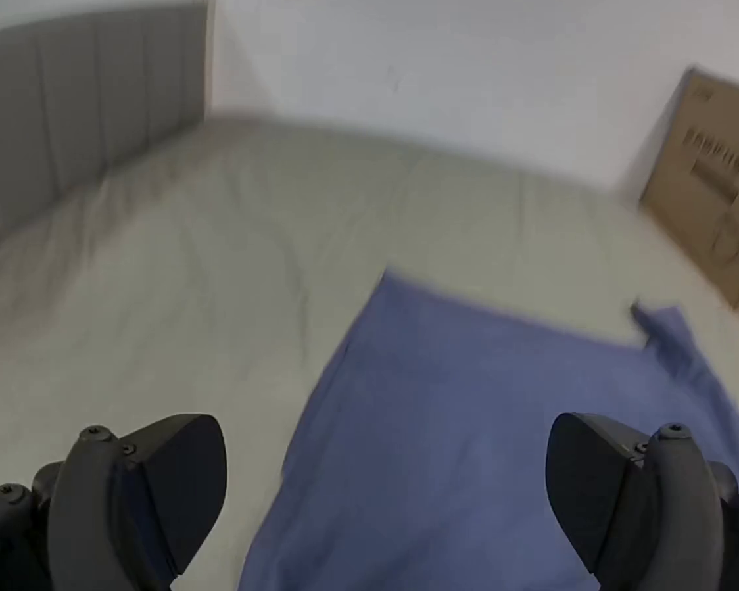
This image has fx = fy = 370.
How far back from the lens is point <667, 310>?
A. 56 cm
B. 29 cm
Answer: A
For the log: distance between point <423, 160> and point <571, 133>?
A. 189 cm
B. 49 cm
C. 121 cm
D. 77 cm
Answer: B
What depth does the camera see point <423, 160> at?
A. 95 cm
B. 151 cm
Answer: A
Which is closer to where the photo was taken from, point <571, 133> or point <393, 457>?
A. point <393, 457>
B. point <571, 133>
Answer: A
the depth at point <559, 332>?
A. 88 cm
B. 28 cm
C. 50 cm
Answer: C
